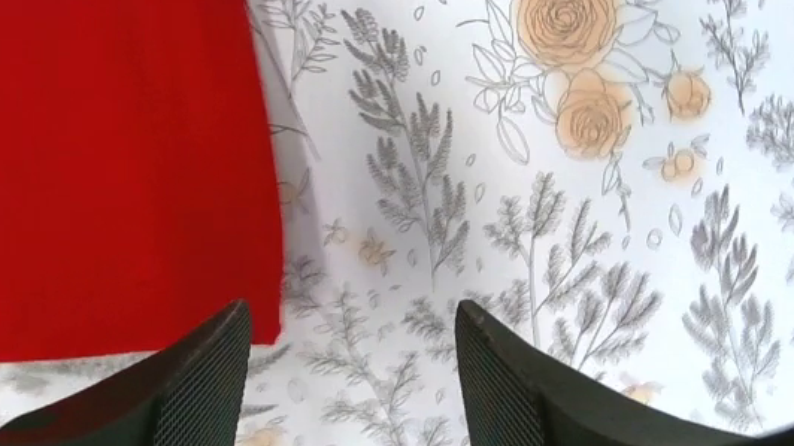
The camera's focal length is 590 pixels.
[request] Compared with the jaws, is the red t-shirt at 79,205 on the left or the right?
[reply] Left, as far as I can tell.
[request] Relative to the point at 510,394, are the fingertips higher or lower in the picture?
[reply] The fingertips are higher in the picture.
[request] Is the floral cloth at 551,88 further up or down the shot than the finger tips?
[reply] In the shot, the floral cloth at 551,88 appears further up.
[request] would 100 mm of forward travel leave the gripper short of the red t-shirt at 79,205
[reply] no
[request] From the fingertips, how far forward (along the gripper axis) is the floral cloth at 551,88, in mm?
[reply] That'd be 108 mm.
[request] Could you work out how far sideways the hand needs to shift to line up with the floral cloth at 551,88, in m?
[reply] I'd say 0.076 m to the right.
